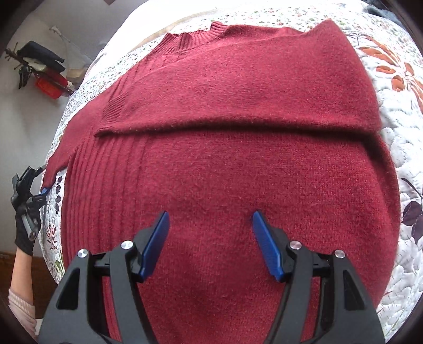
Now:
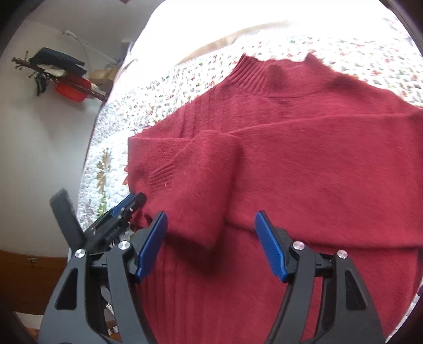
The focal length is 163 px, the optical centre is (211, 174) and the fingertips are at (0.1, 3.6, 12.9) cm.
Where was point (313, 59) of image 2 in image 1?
[215, 23]
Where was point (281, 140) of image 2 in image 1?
[170, 71]
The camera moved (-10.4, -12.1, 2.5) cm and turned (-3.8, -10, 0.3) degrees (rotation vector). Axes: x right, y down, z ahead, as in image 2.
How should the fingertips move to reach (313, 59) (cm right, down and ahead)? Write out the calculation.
Same point in image 1: (215, 23)
Lens distortion: too large to triangulate
Estimated depth ≈ 15.5 cm
Right of the camera ≈ 14.5 cm
Down from the camera ≈ -16.4 cm
Offset = (right, down, depth) − fingertips = (14.5, -16.4, 15.5) − (0.1, 3.6, 12.9) = (14.4, -20.0, 2.6) cm
Between the fingers? no
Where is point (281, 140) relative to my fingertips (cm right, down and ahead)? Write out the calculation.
Same point in image 1: (170, 71)
Lens distortion: too large to triangulate
Estimated depth ≈ 16.8 cm
Right of the camera ≈ 7.8 cm
Down from the camera ≈ -3.8 cm
Offset = (right, down, depth) − fingertips = (7.8, -3.8, 16.8) − (0.1, 3.6, 12.9) = (7.7, -7.4, 3.9) cm
Between the fingers? no
